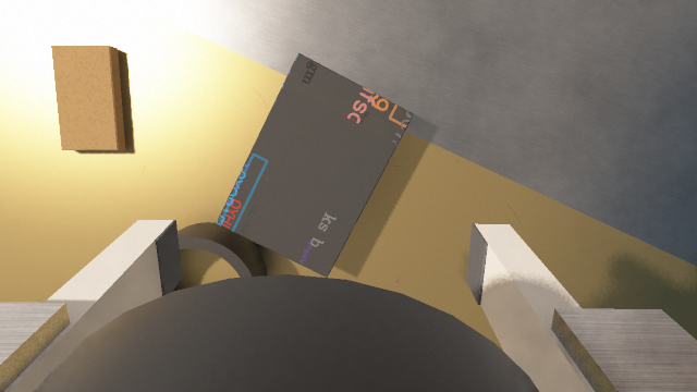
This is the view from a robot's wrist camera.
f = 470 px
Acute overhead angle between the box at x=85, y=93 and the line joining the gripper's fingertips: 89 deg
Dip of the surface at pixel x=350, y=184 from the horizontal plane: 0 deg
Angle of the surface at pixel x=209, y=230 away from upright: 0 deg
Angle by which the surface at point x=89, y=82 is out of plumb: 90 deg
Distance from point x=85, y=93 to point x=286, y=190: 7 inches
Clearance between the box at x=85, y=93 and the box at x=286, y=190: 4 inches
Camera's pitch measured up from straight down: 9 deg
